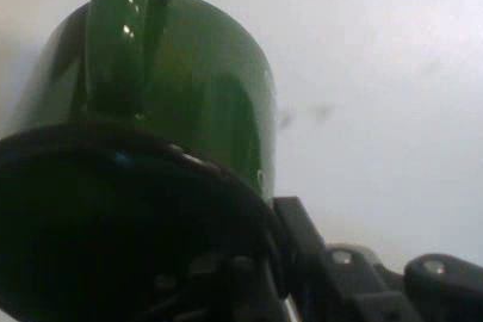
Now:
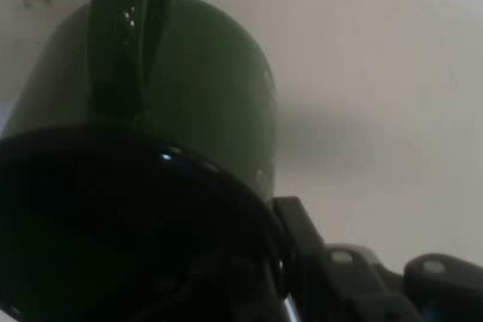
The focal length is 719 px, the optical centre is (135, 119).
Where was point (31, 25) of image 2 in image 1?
out of view
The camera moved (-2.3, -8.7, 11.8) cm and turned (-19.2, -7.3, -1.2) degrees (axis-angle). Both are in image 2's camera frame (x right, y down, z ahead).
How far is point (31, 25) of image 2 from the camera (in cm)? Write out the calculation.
Match in image 1: out of view, so can't triangulate
Estimated depth ≈ 27.0 cm
